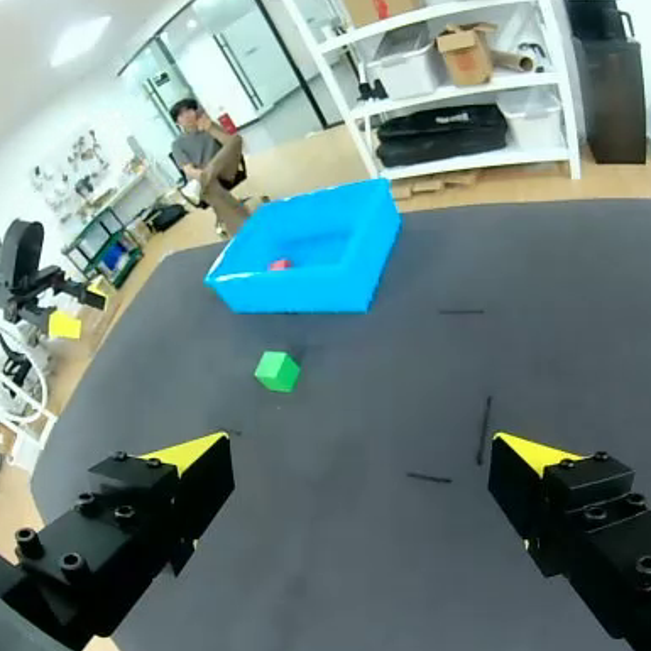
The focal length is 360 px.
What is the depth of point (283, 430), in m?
0.332
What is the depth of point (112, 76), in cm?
315.1
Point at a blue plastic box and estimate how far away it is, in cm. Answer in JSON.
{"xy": [333, 234], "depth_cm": 52.1}
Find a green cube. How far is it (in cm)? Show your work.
Location: (278, 371)
Edges: (259, 362), (297, 381)
Apparent size = √((297 - 259)² + (381 - 362)²) = 42 px
True size ≈ 4.4 cm
Depth = focal length · true size / apparent size = 360 · 4.4 / 42 = 37.7 cm
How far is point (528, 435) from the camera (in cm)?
24.2
